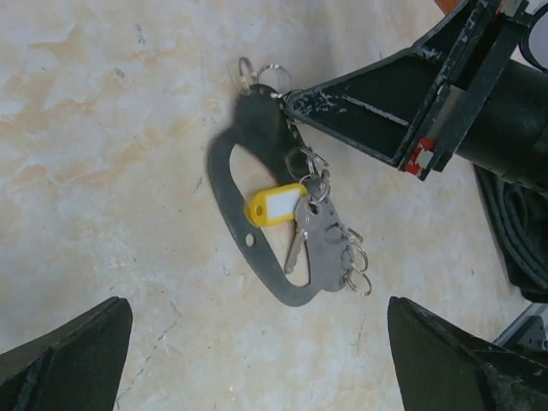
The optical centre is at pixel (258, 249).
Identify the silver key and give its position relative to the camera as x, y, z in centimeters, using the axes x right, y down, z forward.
(3.0, -1.8, 29.8)

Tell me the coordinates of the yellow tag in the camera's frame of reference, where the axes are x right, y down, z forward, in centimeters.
(1.1, -2.8, 28.1)

